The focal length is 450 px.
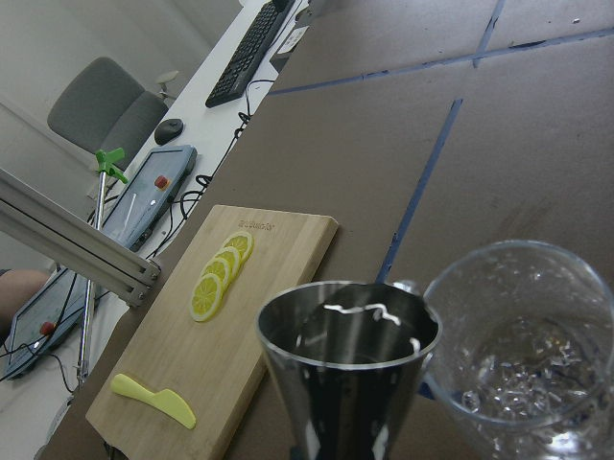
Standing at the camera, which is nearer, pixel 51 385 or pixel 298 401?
pixel 298 401

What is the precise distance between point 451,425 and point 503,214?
18.5cm

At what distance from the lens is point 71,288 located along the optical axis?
3.312ft

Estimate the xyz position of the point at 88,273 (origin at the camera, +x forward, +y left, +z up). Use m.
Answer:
(0.601, 0.295, -0.055)

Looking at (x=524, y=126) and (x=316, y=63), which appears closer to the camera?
(x=524, y=126)

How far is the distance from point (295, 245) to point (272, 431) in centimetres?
19.5

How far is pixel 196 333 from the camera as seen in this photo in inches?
20.63

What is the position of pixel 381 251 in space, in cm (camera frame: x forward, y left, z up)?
(45.1, -7.5, -1.9)

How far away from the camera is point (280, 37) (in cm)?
117.5

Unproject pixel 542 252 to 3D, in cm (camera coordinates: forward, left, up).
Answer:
(16.5, -8.7, -0.7)

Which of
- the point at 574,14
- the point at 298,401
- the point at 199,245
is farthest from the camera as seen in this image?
the point at 199,245

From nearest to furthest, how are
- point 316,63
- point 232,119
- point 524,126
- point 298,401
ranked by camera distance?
1. point 298,401
2. point 524,126
3. point 316,63
4. point 232,119

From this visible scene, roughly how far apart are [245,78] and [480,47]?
74.5cm

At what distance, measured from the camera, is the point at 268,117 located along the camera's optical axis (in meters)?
0.758

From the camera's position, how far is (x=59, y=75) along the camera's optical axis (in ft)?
7.586

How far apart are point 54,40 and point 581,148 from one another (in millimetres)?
2613

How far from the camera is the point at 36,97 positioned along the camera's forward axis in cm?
224.6

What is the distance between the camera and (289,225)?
535 millimetres

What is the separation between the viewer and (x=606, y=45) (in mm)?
431

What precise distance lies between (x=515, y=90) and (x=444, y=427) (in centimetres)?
34.5

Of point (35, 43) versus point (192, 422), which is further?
point (35, 43)

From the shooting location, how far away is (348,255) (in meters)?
0.475

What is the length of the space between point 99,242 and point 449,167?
46.0cm
